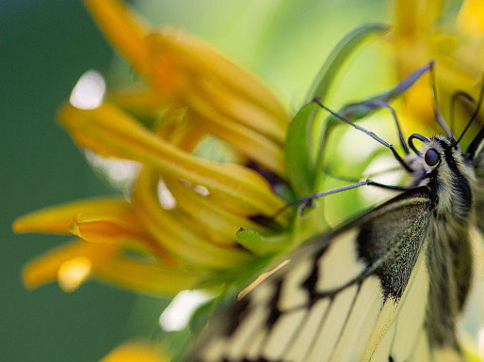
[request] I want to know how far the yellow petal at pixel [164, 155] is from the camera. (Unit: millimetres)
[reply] The yellow petal at pixel [164, 155] sits about 128 mm away.
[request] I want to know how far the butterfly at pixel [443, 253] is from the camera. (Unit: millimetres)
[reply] The butterfly at pixel [443, 253] sits about 142 mm away.
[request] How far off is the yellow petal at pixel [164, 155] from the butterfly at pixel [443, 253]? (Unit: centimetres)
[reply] About 3.3 cm, straight-line.
